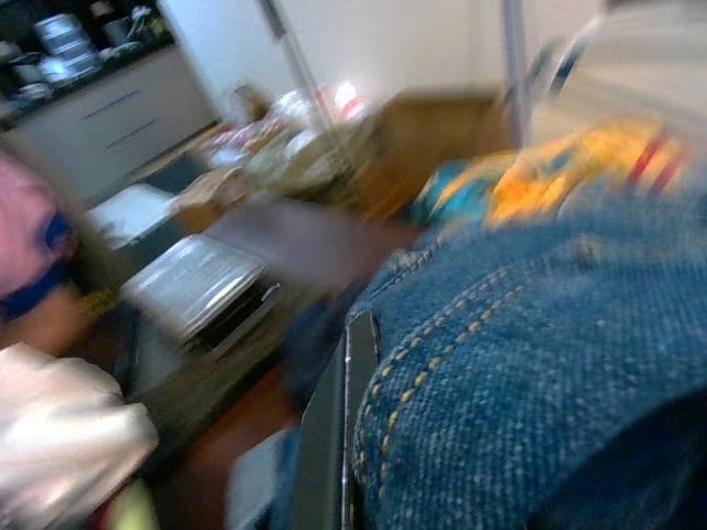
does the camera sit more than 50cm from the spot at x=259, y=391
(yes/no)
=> no
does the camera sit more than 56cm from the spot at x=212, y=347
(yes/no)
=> no
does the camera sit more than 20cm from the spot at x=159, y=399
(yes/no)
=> yes
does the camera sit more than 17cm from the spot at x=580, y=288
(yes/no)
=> no
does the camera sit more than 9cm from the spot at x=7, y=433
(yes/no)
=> yes
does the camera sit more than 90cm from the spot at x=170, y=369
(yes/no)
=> no
